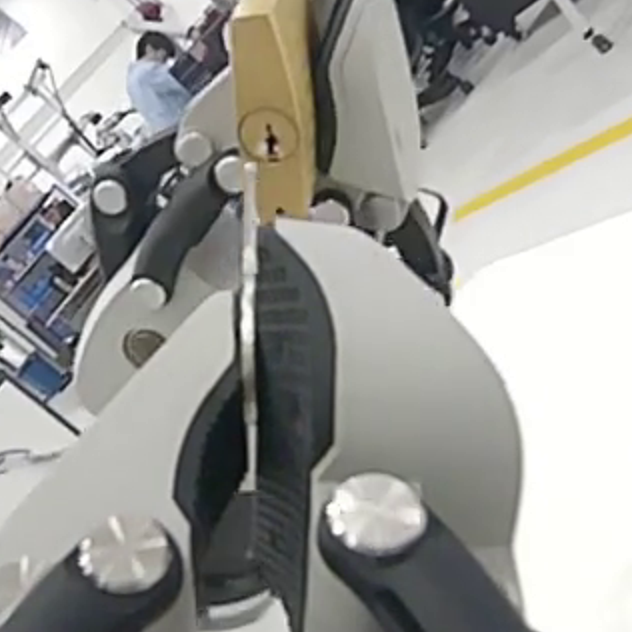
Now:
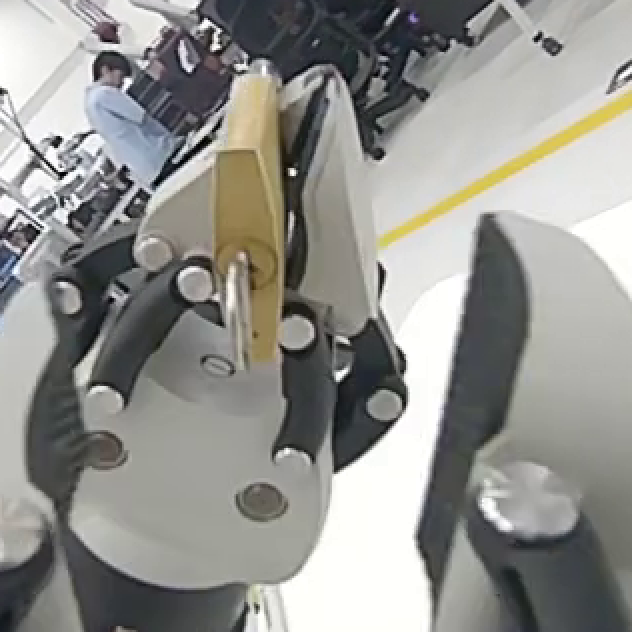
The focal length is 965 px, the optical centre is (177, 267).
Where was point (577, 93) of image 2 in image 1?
[626, 91]
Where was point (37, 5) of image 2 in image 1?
out of view
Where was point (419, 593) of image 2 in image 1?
hidden
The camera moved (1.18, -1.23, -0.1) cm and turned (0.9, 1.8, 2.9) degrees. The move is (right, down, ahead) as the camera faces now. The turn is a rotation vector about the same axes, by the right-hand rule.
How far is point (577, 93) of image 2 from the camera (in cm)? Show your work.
In image 1: (626, 91)
Lens distortion: too large to triangulate
Depth ≈ 252.8 cm
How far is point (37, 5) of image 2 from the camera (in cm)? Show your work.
In image 1: out of view, so can't triangulate
Depth ≈ 670.0 cm
